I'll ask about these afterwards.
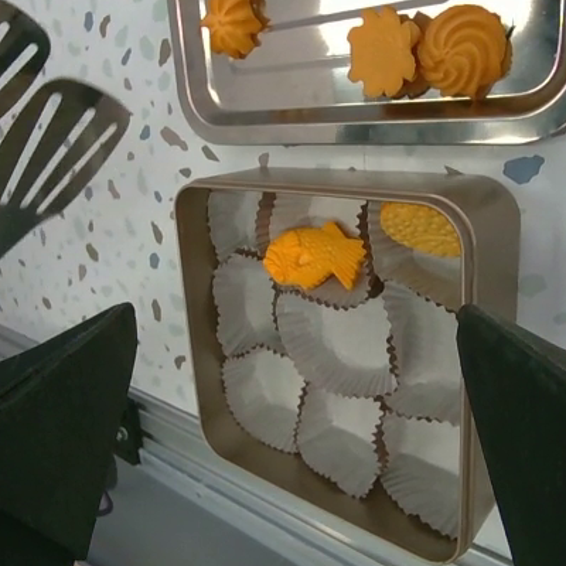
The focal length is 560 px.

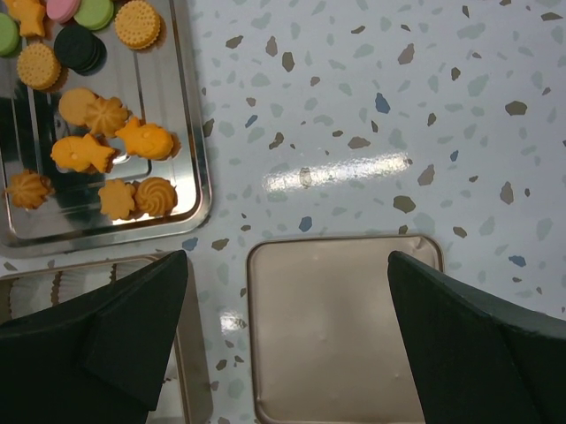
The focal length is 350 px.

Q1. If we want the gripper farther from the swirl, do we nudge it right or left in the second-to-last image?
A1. left

